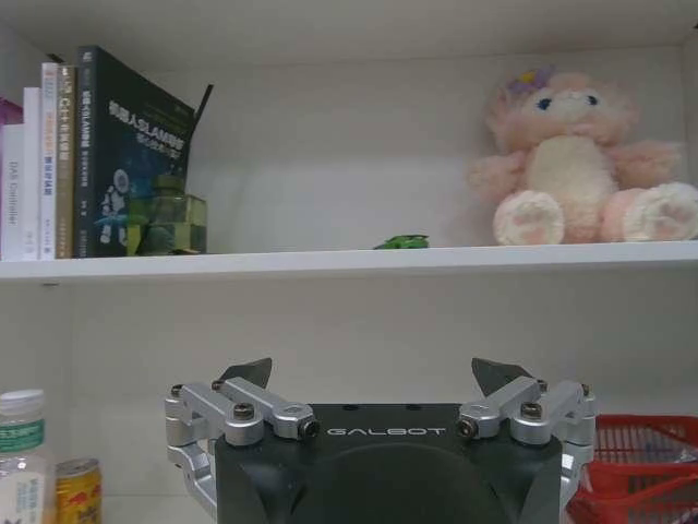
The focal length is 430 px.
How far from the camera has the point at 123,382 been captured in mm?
671

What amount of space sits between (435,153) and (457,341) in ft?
0.944

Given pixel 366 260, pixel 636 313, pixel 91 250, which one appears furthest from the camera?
pixel 636 313

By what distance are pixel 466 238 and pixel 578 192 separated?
181mm

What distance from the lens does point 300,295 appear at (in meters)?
0.661

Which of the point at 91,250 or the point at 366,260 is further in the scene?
the point at 91,250

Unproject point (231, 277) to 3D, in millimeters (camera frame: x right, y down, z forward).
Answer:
(-135, 10, 499)

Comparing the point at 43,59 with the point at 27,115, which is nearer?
the point at 27,115

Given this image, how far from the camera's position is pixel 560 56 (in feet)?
2.159

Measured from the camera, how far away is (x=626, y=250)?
1.329 feet

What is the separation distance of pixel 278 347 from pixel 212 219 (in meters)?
0.226

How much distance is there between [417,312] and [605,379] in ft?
0.967

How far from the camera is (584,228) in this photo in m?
0.500

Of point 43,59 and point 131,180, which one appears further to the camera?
point 43,59

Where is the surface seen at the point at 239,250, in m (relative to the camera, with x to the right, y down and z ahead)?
(-0.171, -0.029, 0.674)

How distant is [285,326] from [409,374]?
20.2 cm

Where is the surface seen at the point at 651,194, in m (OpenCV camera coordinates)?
(0.305, -0.075, 0.427)

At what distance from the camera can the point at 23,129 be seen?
0.507 meters

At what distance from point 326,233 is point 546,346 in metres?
0.372

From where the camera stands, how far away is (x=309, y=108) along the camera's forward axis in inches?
26.56

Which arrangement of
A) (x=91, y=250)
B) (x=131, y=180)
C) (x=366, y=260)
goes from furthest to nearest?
(x=131, y=180), (x=91, y=250), (x=366, y=260)

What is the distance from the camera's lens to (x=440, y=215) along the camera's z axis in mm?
655

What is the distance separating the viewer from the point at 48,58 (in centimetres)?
64.3
